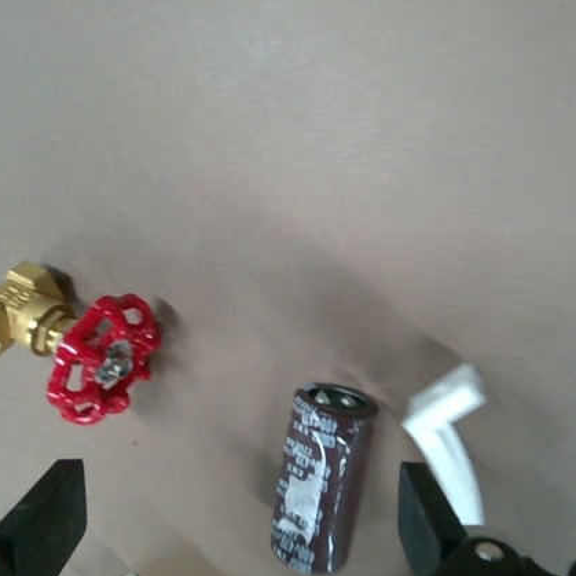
Please estimate the real-world length of the dark brown cylindrical capacitor, taking its longest visible dimension. Judging from the image, the dark brown cylindrical capacitor is about 67 millimetres long.
will need to grip the dark brown cylindrical capacitor, how wide is it The dark brown cylindrical capacitor has a width of 28 millimetres.
Can you estimate how far the red handwheel at pixel (63, 344) is from the dark brown cylindrical capacitor at pixel (319, 479)? From the dark brown cylindrical capacitor to the red handwheel it is 98 millimetres.
